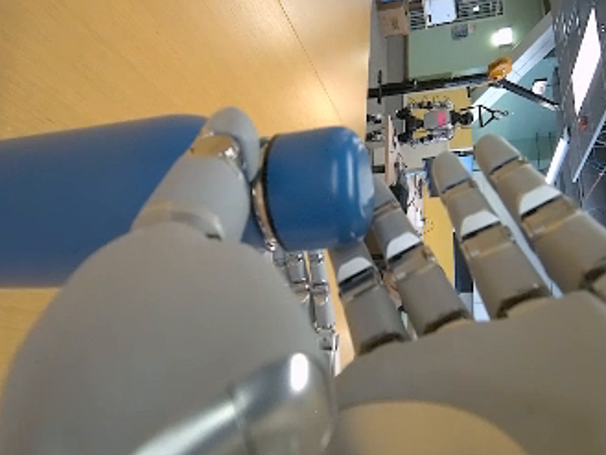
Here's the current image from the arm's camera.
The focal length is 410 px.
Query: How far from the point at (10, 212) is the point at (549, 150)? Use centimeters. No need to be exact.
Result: 574 cm
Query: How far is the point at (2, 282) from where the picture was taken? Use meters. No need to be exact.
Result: 0.19 m
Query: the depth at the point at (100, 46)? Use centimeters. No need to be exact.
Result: 35 cm
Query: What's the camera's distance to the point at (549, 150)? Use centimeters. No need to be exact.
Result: 483 cm
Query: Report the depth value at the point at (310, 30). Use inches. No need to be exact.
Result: 32 in
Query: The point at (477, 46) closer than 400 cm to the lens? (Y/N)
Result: N
